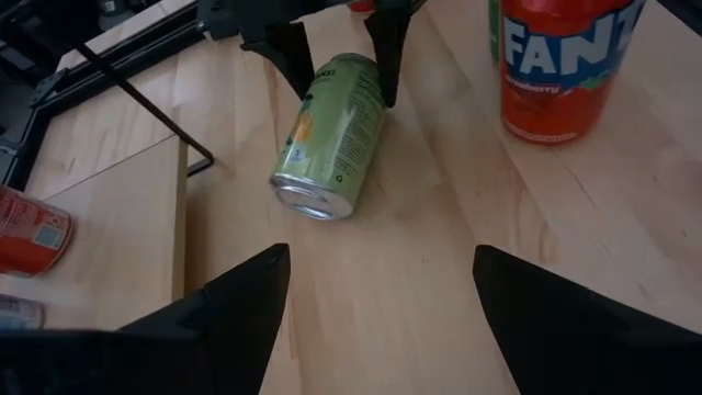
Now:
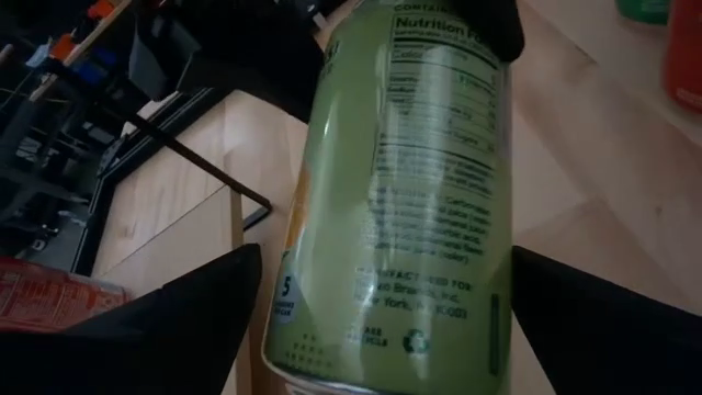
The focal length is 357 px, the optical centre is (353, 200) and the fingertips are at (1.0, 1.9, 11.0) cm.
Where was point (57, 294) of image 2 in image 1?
[9, 208]
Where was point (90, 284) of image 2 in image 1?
[38, 203]
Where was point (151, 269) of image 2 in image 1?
[96, 201]
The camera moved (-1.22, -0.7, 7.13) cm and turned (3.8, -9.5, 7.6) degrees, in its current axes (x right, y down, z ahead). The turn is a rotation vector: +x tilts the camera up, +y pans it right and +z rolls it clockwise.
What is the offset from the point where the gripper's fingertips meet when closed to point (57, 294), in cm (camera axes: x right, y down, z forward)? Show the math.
Same point in image 1: (9, 208)
Lens distortion: small
Corrected for the turn = (9, 208) rotated by (-3.8, 9.5, -7.6) degrees = (111, 266)
Shift in x = 111 - 57 = 54 px
Pixels from centre = 111 - 353 = -242 px
Depth = (focal length · move right - pixels from centre · move ahead) / shift = (357 · (-1.22) - (-242) · 7.13) / 54 = (-435.54 - (-1725.46)) / 54 = 1289.92 / 54 = 23.9 cm
Right of the camera ≈ -20.1 cm
Down from the camera ≈ 6.4 cm
Offset = (right, down, depth) - fingertips = (-20.1, 6.4, 23.9) - (1.0, 1.9, 11.0) = (-21.1, 4.5, 12.9) cm
Between the fingers? no
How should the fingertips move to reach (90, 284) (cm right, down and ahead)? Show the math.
Same point in image 1: (38, 203)
Lens distortion: small
Corrected for the turn = (38, 203) rotated by (-3.8, 9.5, -7.6) degrees = (133, 258)
Shift in x = 133 - 90 = 43 px
Pixels from centre = 133 - 353 = -220 px
Depth = (focal length · move right - pixels from centre · move ahead) / shift = (357 · (-1.22) - (-220) · 7.13) / 43 = (-435.54 - (-1568.6)) / 43 = 1133.06 / 43 = 26.4 cm
Right of the camera ≈ -19.8 cm
Down from the camera ≈ 6.3 cm
Offset = (right, down, depth) - fingertips = (-19.8, 6.3, 26.4) - (1.0, 1.9, 11.0) = (-20.8, 4.4, 15.4) cm
Between the fingers? no
